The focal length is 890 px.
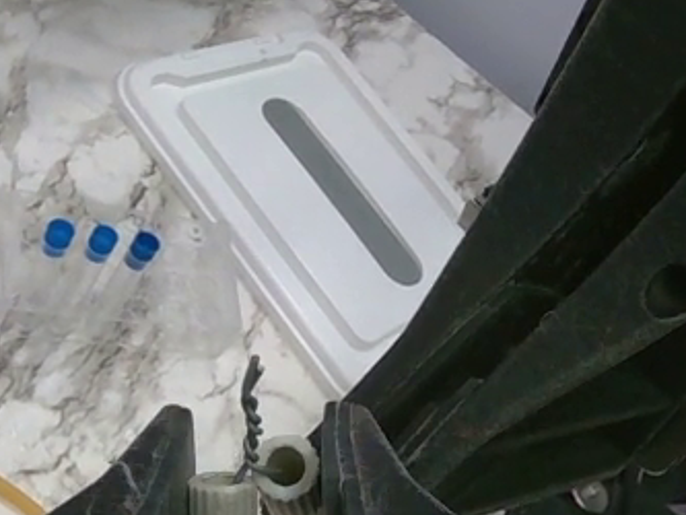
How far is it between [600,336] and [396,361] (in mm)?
35

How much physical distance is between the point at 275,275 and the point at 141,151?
0.12 metres

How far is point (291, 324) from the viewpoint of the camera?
1.818ft

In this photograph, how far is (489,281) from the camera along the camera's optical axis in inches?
6.20

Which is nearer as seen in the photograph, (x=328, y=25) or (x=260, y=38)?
(x=260, y=38)

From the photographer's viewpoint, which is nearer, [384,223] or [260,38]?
[384,223]

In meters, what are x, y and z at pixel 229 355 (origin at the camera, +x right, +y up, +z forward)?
(-0.068, -0.059, 0.526)

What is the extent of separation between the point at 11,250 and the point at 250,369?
5.88 inches

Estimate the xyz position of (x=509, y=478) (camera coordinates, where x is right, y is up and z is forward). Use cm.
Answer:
(3.4, -4.5, 17.9)

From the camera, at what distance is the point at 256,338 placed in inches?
21.42

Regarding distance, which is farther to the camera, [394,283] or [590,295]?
[394,283]

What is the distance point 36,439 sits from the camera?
43.8cm

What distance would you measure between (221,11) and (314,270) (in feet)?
0.82

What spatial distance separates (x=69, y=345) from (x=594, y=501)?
0.36 m

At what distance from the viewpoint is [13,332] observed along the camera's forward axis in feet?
1.52

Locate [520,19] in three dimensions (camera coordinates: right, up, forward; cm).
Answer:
(16.3, 21.9, 84.6)

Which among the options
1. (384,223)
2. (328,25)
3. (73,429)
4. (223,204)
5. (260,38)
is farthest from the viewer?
(328,25)

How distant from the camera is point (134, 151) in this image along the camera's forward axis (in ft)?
1.91

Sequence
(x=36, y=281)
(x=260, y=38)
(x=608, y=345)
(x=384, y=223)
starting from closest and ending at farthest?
(x=608, y=345), (x=36, y=281), (x=384, y=223), (x=260, y=38)

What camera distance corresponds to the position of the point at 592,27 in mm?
152

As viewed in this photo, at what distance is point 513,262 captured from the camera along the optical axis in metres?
0.16

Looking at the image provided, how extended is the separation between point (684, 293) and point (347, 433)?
6.2 cm

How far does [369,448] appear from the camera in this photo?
11.8 centimetres
